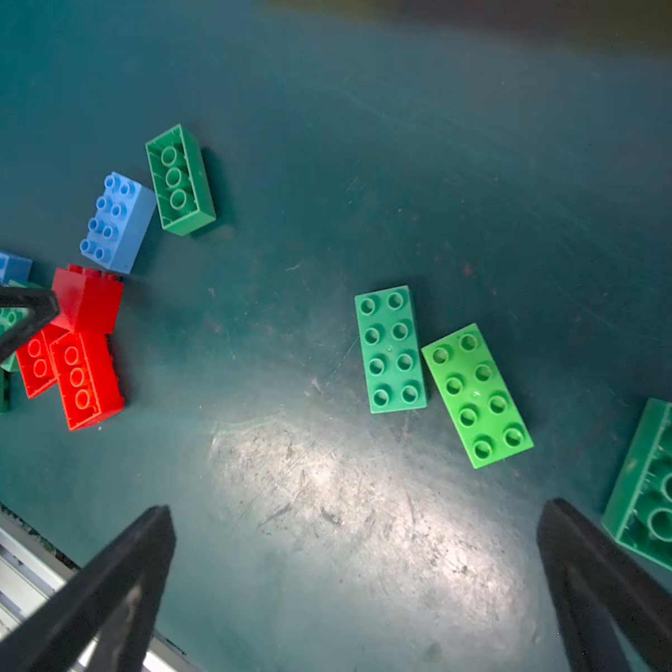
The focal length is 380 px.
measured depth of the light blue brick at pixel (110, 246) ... 10.9in
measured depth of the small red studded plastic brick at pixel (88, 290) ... 10.6in
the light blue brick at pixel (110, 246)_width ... 1.5in
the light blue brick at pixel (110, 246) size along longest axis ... 2.5in
